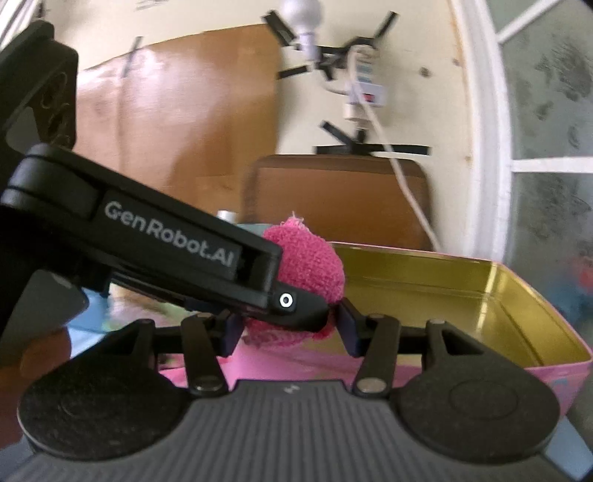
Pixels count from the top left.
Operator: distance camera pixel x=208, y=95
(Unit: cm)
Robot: ~50.7 centimeters
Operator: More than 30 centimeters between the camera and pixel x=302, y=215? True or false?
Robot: true
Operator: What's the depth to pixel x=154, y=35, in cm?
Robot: ~50.1 centimeters
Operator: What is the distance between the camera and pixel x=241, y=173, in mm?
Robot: ~541 millimeters
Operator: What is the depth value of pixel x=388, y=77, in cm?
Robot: ~47.2 centimeters
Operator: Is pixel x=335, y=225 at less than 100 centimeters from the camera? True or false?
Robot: true
